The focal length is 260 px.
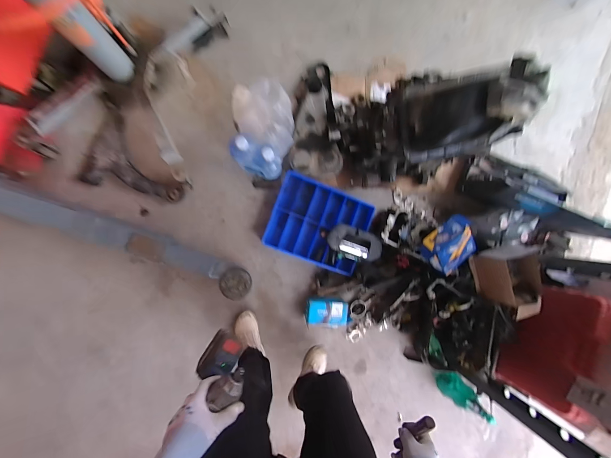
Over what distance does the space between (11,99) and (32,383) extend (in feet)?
3.794

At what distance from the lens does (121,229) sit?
1031 millimetres

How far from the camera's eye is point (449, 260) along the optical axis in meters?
1.124

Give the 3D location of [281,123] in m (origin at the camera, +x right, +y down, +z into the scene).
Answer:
(-0.095, -0.416, 1.018)

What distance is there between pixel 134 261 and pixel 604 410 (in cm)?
191.1

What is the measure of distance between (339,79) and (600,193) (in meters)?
1.640

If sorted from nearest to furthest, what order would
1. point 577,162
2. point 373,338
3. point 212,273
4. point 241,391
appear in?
point 241,391 < point 212,273 < point 373,338 < point 577,162

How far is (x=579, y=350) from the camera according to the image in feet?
3.319

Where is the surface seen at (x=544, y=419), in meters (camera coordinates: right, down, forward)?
(0.952, 0.760, 1.028)

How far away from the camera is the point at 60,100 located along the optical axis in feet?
3.103

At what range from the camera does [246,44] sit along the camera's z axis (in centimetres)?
115.8

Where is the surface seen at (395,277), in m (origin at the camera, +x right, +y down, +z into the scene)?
(0.434, 0.232, 1.239)

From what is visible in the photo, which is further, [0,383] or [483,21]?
[483,21]

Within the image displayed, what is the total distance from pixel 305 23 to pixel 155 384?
1.836m

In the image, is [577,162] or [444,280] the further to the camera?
[577,162]

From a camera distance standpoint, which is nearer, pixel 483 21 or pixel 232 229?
pixel 232 229

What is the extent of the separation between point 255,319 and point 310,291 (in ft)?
0.916

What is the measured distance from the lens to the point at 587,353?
0.995m

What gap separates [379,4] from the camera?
48.32 inches

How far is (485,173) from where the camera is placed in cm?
135.7

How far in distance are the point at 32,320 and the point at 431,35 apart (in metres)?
2.294

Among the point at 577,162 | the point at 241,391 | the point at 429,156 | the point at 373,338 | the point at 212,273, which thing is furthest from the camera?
the point at 577,162

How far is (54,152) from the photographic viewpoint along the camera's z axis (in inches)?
39.96
